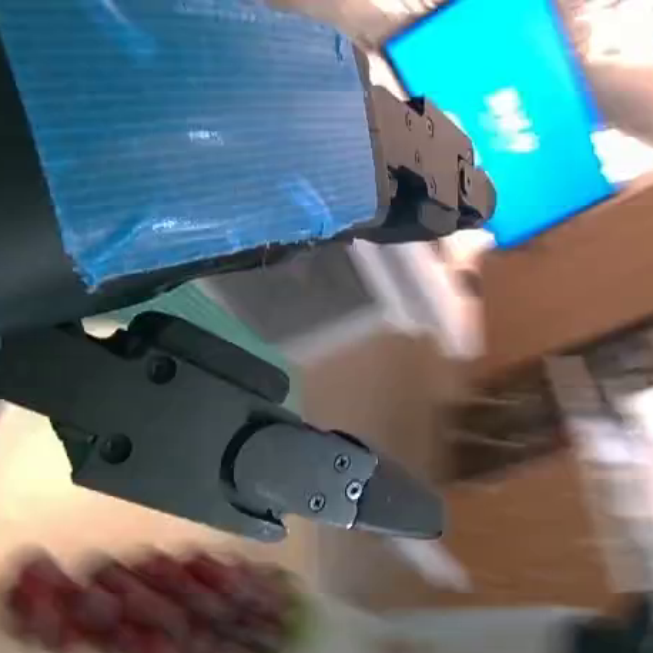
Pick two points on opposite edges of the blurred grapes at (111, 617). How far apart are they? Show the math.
Actual span: about 16.4 cm
Edges: (12, 617), (292, 617)
Apparent span = 292 - 12 = 280 px
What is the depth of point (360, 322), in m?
1.697
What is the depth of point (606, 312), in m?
3.331
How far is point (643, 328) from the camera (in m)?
3.232
